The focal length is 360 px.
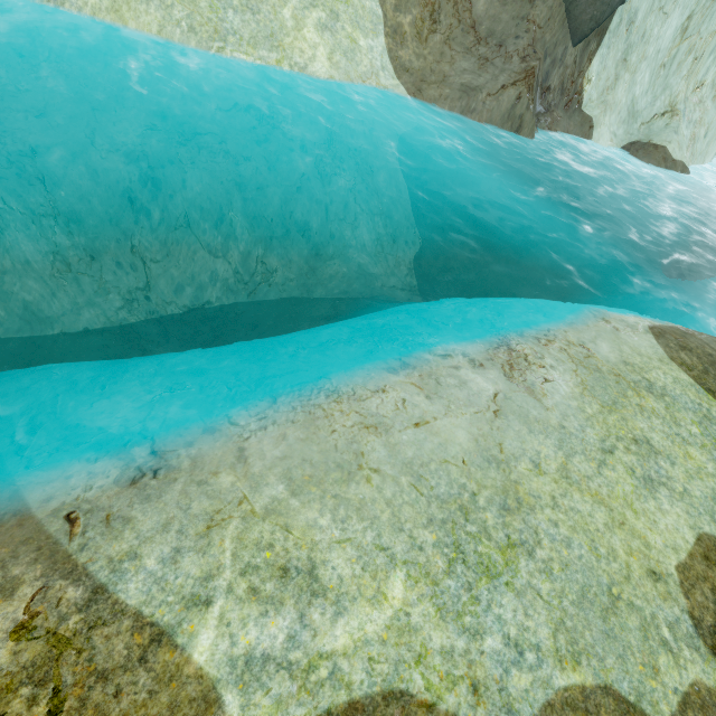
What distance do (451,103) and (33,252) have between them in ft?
53.4

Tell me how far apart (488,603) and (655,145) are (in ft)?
82.7

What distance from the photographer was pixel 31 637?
276 cm

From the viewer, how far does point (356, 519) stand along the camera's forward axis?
159 inches

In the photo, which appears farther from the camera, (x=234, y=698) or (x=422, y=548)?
(x=422, y=548)

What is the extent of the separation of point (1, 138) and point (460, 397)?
1428cm

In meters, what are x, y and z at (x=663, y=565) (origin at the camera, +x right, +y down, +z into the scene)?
(4.05, 2.75, 4.74)

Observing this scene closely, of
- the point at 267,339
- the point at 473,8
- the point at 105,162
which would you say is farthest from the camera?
the point at 473,8

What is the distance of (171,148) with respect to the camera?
11750mm

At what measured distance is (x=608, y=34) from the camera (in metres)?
16.9

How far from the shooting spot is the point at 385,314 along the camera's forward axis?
798 centimetres

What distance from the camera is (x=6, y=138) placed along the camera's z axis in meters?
10.2

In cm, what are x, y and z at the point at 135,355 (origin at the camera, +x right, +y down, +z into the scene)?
(-719, -9, 1159)

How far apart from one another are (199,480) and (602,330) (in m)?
8.58

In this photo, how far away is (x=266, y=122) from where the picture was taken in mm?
12836

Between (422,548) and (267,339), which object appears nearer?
(422,548)

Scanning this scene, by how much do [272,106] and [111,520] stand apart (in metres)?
14.2

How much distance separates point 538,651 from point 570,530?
152 centimetres

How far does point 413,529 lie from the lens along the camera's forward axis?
13.6 feet

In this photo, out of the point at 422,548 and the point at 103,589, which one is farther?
the point at 422,548

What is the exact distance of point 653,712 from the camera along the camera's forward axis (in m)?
3.70

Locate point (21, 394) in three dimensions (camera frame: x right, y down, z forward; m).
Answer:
(-5.08, 0.55, 5.41)

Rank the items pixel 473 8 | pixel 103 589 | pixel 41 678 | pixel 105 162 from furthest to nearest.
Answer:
1. pixel 473 8
2. pixel 105 162
3. pixel 103 589
4. pixel 41 678
